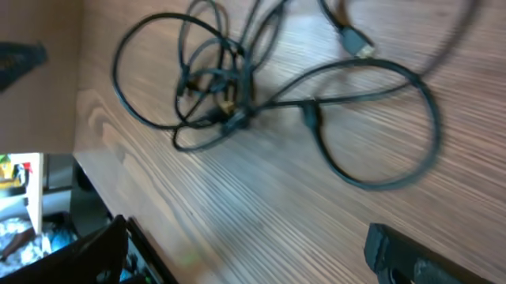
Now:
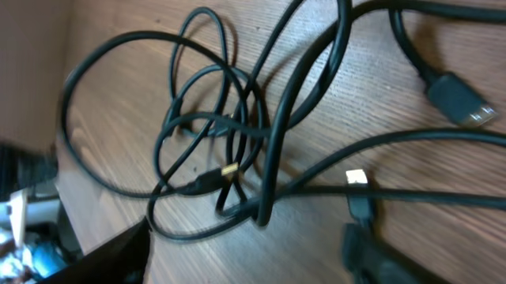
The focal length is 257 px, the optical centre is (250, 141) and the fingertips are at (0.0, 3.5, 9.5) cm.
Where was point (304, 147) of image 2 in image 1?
[274, 86]
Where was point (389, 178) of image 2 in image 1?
[324, 97]
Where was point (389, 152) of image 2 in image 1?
[323, 81]
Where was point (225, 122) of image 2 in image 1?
[222, 74]
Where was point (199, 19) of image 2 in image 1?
[199, 6]
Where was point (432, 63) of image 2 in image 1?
[343, 22]
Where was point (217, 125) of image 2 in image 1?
[217, 83]
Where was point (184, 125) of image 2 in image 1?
[192, 87]
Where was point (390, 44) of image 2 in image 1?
[321, 13]
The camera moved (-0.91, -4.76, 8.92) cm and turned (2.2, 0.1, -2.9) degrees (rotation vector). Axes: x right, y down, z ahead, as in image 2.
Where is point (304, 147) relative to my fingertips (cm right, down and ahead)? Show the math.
In image 1: (274, 86)
Lens distortion: small
With the camera's turn undone = (274, 86) rotated by (-2.2, -0.1, 2.9) degrees = (276, 98)
Disparity in y = 98 - 147 = -49 px
Pixels from centre = 98 - 141 = -43 px
Depth = (focal length × move down - pixels from centre × move ahead) / disparity = (257 × (-4.76) - (-43) × 8.92) / (-49) = (-1223.32 - (-383.56)) / (-49) = -839.76 / (-49) = 17.1 cm
Right of the camera = (x - centre x) × depth / focal length = (304 - 250) × 17.1 / 257 = 3.6 cm
Down from the camera = (y - centre y) × depth / focal length = (147 - 141) × 17.1 / 257 = 0.4 cm
Offset = (right, down, depth) - fingertips = (3.6, 0.4, 17.1) - (0.0, 3.5, 9.5) = (3.6, -3.1, 7.6) cm
Between the fingers? no
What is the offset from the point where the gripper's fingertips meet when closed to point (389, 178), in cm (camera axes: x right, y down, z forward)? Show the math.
In image 1: (324, 97)
Lens distortion: small
With the camera's turn undone = (324, 97) rotated by (-2.2, -0.1, 2.9) degrees = (325, 111)
Disparity in y = 111 - 178 = -67 px
Pixels from centre = 111 - 141 = -30 px
Depth = (focal length × move down - pixels from centre × move ahead) / disparity = (257 × (-4.76) - (-30) × 8.92) / (-67) = (-1223.32 - (-267.6)) / (-67) = -955.72 / (-67) = 14.3 cm
Right of the camera = (x - centre x) × depth / focal length = (389 - 250) × 14.3 / 257 = 7.7 cm
Down from the camera = (y - centre y) × depth / focal length = (178 - 141) × 14.3 / 257 = 2.1 cm
Offset = (right, down, depth) - fingertips = (7.7, 2.1, 14.3) - (0.0, 3.5, 9.5) = (7.7, -1.4, 4.8) cm
Between the fingers? no
